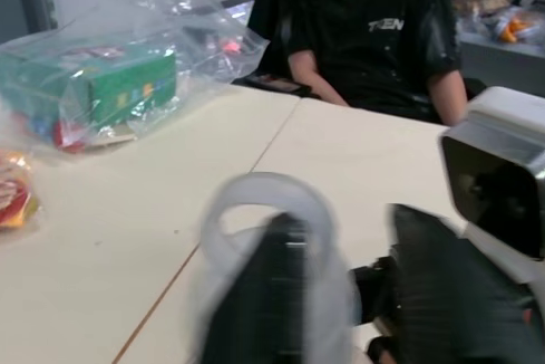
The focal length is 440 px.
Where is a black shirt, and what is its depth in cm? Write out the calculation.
Location: (380, 35)
Edges: (316, 56), (451, 11)
Size in the image = √((451 - 316)² + (56 - 11)²) = 142 px
Physical size ≈ 34.1 cm
Distance from the camera = focal length × physical size / size in the image = 440 × 34.1 / 142 = 105.7 cm
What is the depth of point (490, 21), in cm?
143.4
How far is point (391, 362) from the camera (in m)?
0.161
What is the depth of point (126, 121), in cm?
52.3
